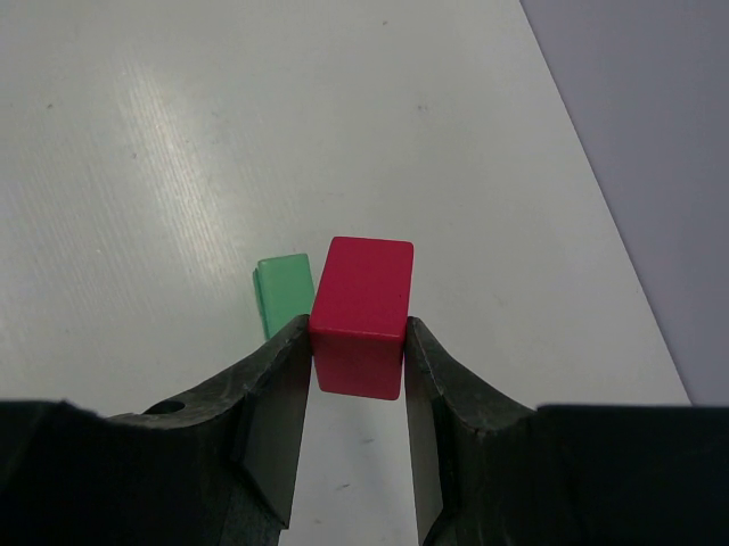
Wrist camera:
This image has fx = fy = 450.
Q1. Where in the image can you see a small red painted wood block? Don't guess: give 'missing' if it isn't shown.
A1. (365, 290)

